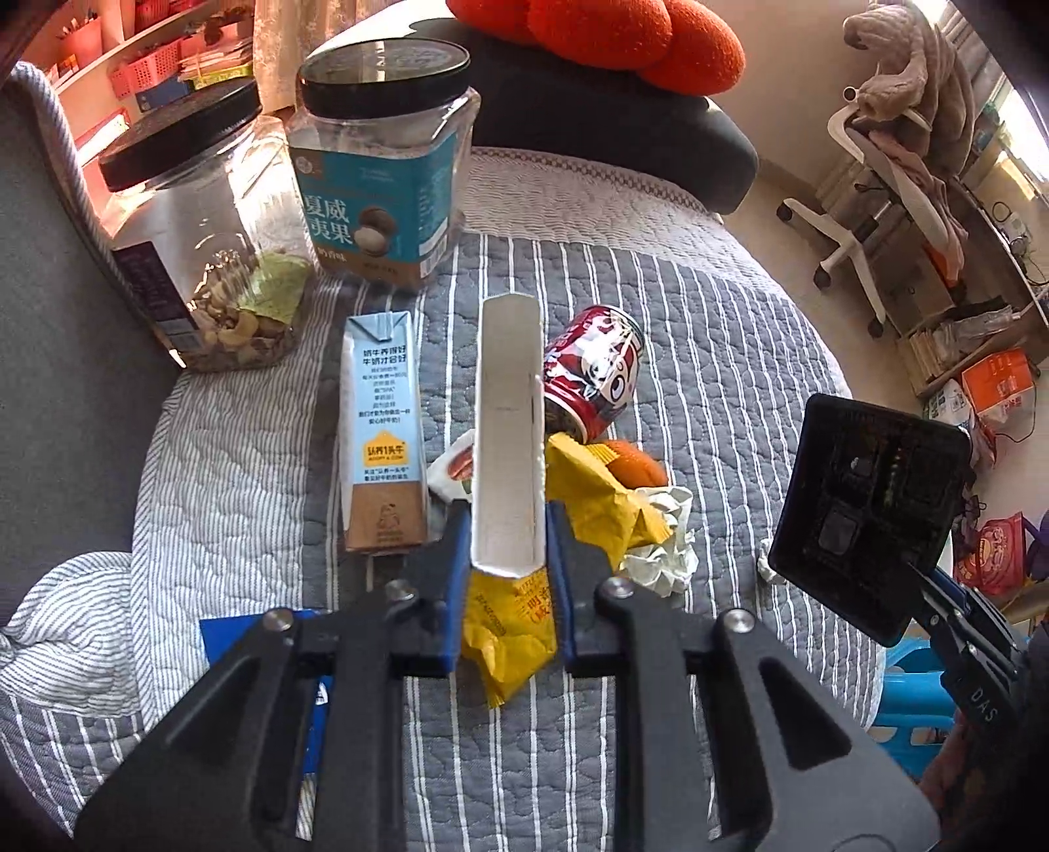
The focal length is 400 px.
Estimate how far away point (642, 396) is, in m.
0.274
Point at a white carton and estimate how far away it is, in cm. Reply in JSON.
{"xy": [508, 537], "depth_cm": 10.7}
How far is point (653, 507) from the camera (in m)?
0.174
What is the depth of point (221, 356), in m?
0.207
